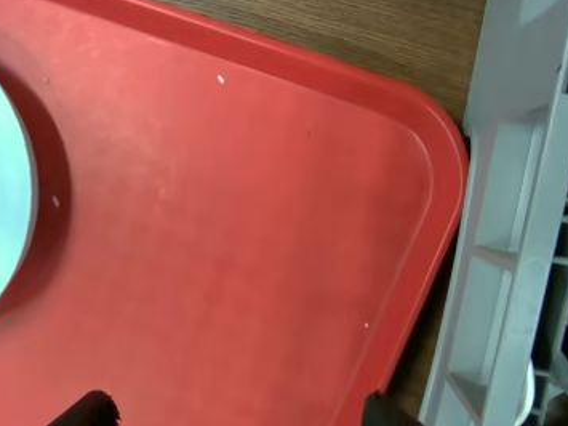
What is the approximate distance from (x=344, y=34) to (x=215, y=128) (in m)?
0.082

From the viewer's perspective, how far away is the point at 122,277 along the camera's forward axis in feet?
0.944

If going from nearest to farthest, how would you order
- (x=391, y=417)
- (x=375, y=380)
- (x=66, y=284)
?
1. (x=391, y=417)
2. (x=375, y=380)
3. (x=66, y=284)

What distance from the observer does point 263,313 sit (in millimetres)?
279

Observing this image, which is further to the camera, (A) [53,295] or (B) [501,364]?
(A) [53,295]

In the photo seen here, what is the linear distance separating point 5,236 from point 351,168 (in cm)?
20.1

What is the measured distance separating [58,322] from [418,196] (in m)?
0.214

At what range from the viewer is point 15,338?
29.8 cm

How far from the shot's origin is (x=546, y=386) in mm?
247

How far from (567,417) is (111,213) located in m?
0.256

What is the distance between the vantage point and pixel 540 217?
164 millimetres

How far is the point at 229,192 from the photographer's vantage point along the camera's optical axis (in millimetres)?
278

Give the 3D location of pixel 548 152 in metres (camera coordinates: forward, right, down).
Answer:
(0.163, 0.078, -0.018)

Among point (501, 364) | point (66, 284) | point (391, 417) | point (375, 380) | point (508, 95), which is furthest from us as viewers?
point (66, 284)

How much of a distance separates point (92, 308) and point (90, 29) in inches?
6.23

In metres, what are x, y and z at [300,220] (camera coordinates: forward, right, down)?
(0.274, 0.008, 0.004)

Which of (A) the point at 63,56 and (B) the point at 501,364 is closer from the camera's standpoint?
(B) the point at 501,364

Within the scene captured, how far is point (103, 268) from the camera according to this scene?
0.289m

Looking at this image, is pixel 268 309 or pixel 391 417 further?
pixel 268 309

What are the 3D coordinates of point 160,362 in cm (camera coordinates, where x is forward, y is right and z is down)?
(28.7, -7.0, 8.5)

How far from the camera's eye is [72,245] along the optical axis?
29.1cm

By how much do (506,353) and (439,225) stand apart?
0.324 feet

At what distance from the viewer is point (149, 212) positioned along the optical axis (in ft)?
0.932
